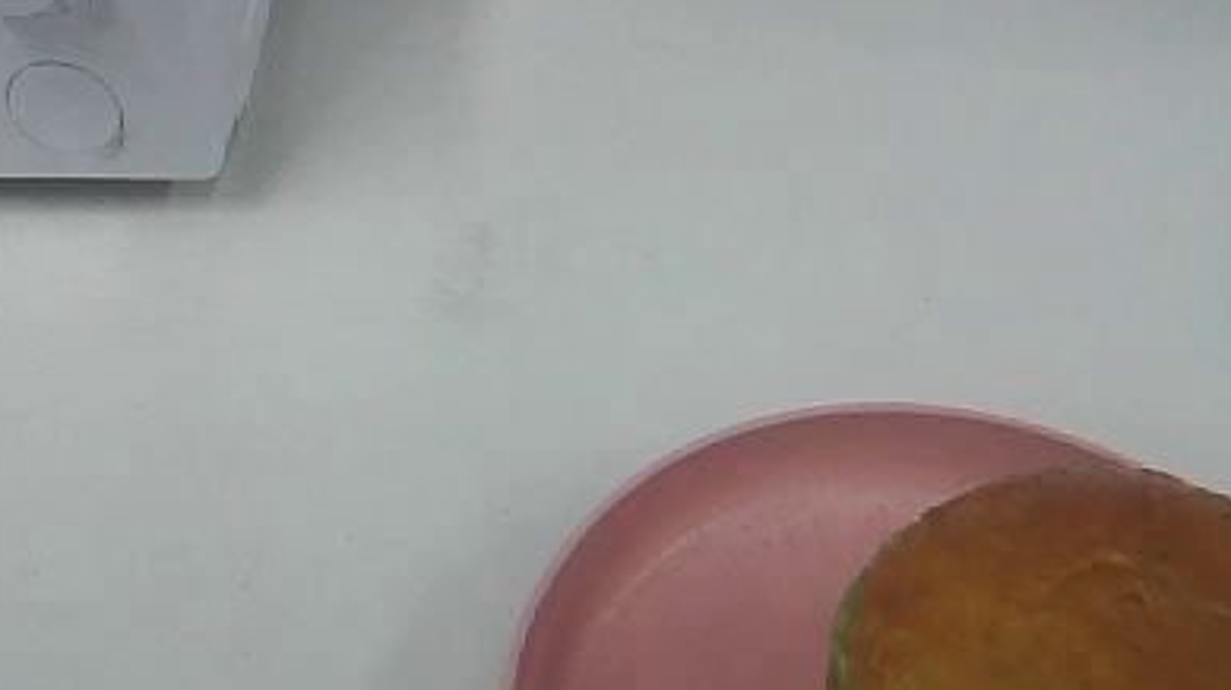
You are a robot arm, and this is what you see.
Prompt: Which side of the round button seen at (x=64, y=106) would I tap, right or left as seen in the image, to move it closer to the burger?
Response: left

Prompt: Does the round button seen at (x=64, y=106) fail to be nearer the lens than the burger?
Response: yes

Prompt: If a robot cleared objects in order of distance from the camera, farthest first, would the round button seen at (x=64, y=106) be cleared before the burger?
Response: yes

Prompt: Rotating the image by a half turn, which half holds the burger, left or right?
Response: left

